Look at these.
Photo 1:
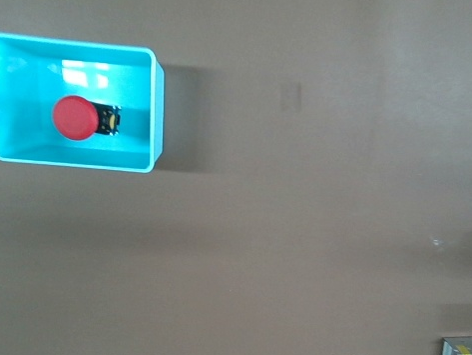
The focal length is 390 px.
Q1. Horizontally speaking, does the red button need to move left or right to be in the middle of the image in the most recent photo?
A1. right

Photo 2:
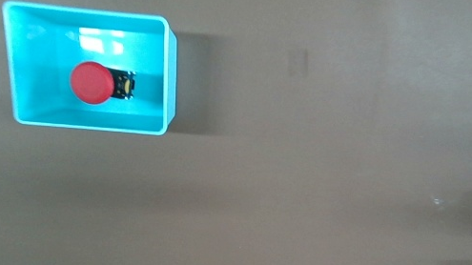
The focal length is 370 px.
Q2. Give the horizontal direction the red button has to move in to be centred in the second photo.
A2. right

